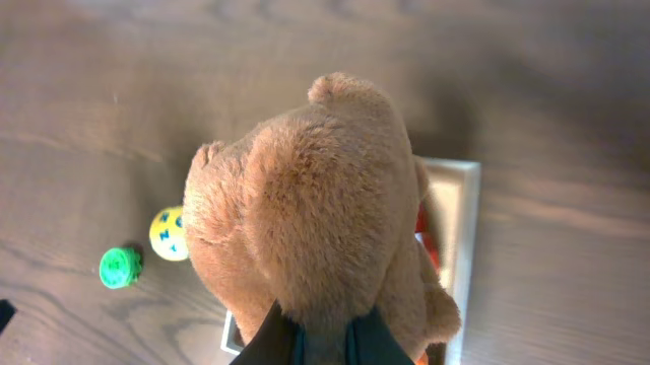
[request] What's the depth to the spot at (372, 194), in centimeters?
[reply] 8.3 centimeters.
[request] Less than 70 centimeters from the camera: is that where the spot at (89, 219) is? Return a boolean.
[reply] True
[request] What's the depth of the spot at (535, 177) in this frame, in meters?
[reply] 0.321 meters.
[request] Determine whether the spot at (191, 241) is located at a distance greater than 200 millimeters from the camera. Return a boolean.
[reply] False
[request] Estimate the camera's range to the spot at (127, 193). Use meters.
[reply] 0.488 meters.
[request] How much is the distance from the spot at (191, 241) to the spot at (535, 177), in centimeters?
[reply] 33.5 centimeters.
